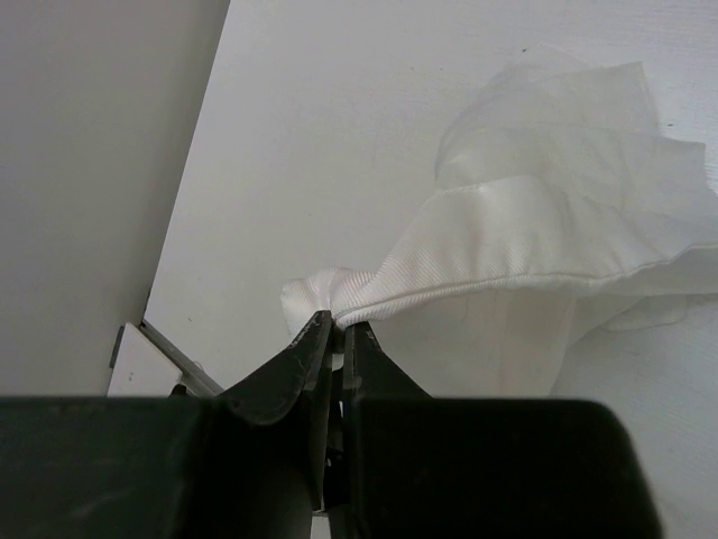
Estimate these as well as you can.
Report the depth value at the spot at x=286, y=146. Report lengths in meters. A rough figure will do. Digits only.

0.61

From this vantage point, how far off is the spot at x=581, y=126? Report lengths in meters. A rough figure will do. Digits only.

0.37

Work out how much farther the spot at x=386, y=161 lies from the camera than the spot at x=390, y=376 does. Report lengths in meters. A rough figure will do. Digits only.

0.43

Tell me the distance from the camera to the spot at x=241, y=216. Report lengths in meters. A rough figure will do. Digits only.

0.65

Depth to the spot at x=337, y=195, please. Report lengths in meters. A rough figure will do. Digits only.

0.55

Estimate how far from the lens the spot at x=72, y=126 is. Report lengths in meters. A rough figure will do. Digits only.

0.61

